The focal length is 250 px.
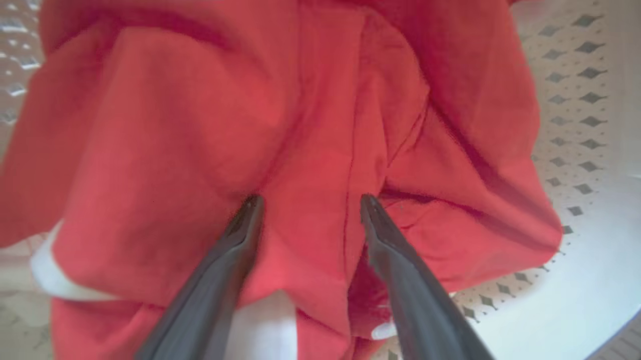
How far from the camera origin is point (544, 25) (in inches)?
8.68
